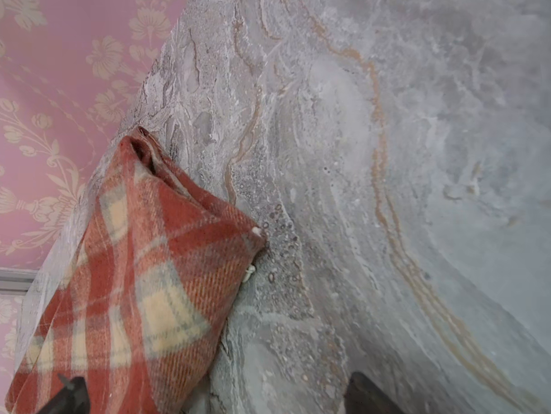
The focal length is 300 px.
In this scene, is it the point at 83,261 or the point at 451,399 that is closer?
the point at 451,399

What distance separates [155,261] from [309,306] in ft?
0.26

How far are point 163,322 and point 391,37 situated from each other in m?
0.17

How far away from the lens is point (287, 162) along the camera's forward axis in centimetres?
17.3

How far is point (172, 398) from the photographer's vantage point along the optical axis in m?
0.15

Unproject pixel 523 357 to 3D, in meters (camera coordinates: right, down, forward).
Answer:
(0.071, 0.041, 0.104)

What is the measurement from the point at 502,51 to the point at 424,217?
59 millimetres

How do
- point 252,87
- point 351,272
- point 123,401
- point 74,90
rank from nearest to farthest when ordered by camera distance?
point 351,272 < point 123,401 < point 252,87 < point 74,90

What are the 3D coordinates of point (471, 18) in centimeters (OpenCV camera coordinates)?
(7.2, -6.6, 13.3)

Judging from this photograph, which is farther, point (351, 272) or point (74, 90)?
point (74, 90)

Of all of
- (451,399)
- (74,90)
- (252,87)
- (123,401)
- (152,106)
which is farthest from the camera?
(74,90)

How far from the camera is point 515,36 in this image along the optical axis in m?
0.12

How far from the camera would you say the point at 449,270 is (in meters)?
0.12

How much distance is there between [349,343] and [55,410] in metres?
0.11

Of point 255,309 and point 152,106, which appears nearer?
point 255,309

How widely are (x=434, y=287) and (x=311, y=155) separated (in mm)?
77

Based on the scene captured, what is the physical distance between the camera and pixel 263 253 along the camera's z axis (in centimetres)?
17.0

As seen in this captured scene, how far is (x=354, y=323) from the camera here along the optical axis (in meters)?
0.13

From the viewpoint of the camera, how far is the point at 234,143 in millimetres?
204

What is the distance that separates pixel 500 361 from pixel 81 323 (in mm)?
294

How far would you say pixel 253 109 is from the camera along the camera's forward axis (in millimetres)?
199

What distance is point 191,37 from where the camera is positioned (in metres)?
0.27

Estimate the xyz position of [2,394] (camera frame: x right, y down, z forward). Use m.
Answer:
(-0.457, 0.296, 0.428)
